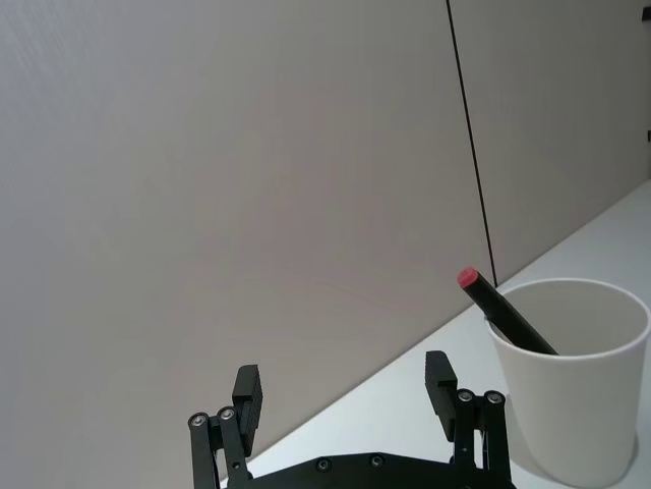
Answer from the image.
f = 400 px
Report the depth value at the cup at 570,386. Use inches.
8.8
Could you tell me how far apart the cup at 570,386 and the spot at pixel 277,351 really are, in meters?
0.230
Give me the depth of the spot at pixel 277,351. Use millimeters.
363
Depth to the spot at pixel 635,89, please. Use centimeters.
62.4
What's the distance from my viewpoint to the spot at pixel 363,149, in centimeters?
37.7
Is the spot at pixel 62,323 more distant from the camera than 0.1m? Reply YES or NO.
YES
